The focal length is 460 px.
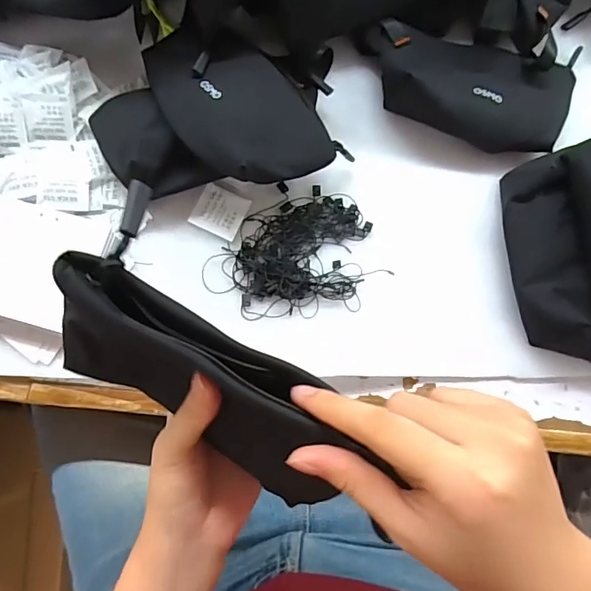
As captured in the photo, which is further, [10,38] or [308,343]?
[10,38]

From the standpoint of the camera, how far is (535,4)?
0.391 metres

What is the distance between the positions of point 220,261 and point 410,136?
0.212 meters

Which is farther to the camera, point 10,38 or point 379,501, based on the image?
point 10,38

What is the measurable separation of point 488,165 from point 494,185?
19 mm

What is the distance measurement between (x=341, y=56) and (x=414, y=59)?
3.10 inches

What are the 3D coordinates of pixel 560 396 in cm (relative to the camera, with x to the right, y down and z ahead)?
(22.0, 8.4, 37.9)

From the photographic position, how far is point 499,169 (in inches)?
16.31

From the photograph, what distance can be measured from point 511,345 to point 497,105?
0.680 ft

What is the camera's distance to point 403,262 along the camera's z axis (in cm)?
39.2

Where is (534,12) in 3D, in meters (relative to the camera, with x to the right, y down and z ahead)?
(0.206, -0.244, 0.393)

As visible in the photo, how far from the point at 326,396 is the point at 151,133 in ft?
0.871

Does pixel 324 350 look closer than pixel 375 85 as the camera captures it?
Yes

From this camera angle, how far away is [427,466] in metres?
0.173

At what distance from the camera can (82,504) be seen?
0.407 metres

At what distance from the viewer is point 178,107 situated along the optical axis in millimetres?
362

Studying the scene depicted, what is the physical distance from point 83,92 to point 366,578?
474mm

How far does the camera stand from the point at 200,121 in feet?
1.151

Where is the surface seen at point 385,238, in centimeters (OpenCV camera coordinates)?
(7.8, -5.0, 39.7)

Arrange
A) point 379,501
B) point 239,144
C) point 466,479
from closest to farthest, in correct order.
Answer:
point 466,479 < point 379,501 < point 239,144

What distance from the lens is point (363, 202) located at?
40.4cm

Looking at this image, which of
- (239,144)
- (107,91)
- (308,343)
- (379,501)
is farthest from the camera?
(107,91)

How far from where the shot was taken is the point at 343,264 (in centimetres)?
38.4
